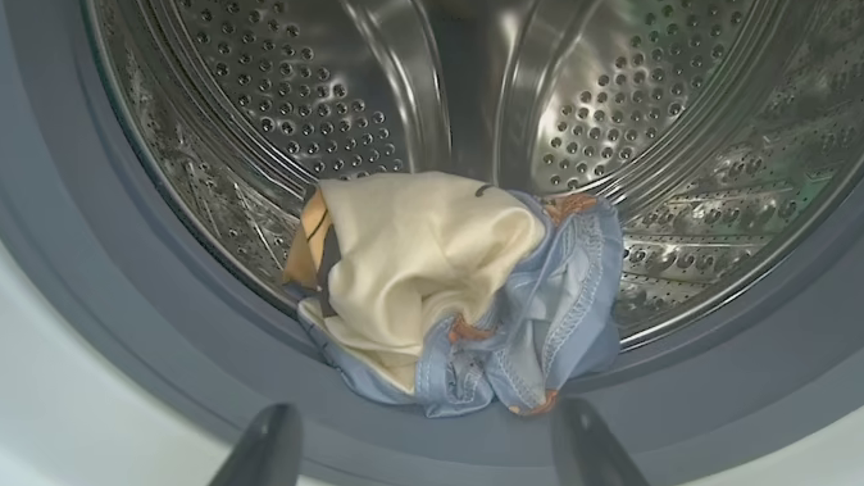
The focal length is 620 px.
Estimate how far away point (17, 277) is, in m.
0.170
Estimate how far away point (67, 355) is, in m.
0.188
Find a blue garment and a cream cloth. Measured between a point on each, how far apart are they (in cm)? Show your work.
Blue garment: at (549, 322), depth ≈ 24.5 cm
Cream cloth: at (435, 232), depth ≈ 23.3 cm
Offset across the image ≈ 5.6 cm
Depth offset = 24.5 − 23.3 = 1.2 cm
Total distance = √(offset across the image² + depth offset²) = √(5.6² + 1.2²) = 5.7 cm
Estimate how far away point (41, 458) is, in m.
0.213
